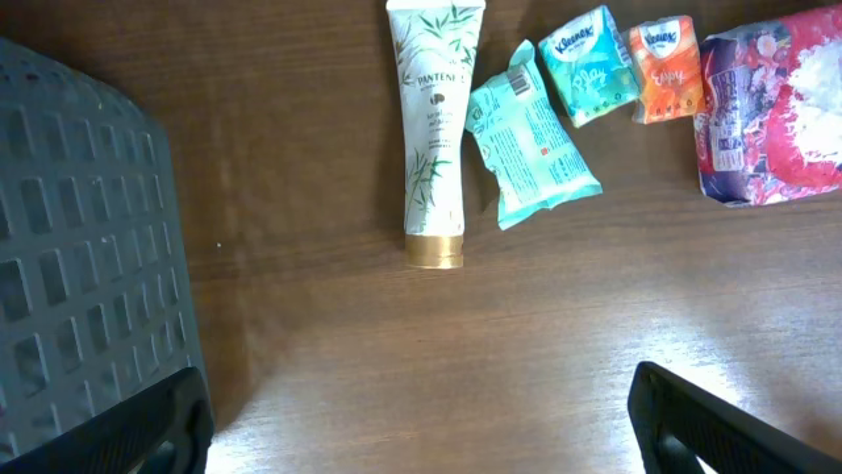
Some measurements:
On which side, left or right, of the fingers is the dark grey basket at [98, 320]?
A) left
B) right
A
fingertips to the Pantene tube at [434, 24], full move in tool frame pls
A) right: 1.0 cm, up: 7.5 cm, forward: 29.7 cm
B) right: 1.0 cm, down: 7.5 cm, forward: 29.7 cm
A
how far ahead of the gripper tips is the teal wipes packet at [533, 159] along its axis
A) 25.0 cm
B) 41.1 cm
A
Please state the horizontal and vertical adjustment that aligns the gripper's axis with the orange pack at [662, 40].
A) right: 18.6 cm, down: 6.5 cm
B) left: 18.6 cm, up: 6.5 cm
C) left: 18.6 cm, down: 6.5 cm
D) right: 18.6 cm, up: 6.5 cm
D
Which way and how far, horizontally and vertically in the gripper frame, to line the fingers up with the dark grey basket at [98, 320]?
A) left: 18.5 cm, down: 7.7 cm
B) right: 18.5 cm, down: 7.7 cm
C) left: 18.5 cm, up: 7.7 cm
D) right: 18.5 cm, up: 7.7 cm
A
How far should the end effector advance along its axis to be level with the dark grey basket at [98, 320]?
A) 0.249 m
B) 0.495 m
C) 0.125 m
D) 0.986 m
C
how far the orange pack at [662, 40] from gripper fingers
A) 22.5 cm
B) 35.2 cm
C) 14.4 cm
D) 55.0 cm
B
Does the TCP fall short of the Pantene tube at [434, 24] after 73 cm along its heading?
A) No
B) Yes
A
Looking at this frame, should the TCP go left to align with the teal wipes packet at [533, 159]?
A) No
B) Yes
A
